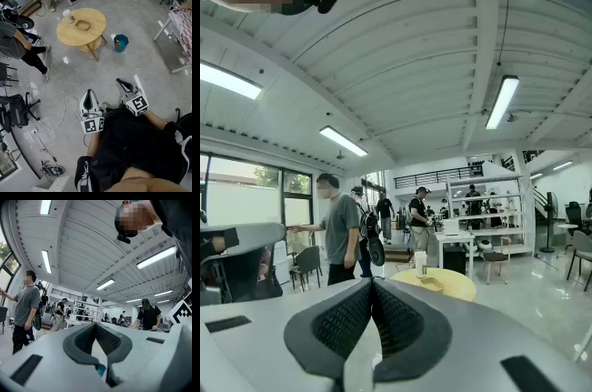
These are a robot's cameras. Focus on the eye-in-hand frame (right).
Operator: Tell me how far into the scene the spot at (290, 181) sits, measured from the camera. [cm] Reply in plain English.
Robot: The spot at (290, 181) is at a depth of 289 cm.
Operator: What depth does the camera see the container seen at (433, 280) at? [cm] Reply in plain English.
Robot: The distance between the lens and the container seen at (433, 280) is 87 cm.
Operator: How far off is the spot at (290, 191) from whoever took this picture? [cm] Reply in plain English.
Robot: From where the picture was taken, the spot at (290, 191) is about 287 cm away.
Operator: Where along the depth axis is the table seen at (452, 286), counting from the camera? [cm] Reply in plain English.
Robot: The depth of the table seen at (452, 286) is 79 cm.
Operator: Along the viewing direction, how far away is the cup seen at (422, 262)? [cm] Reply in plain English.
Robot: In this image, the depth of the cup seen at (422, 262) is roughly 94 cm.
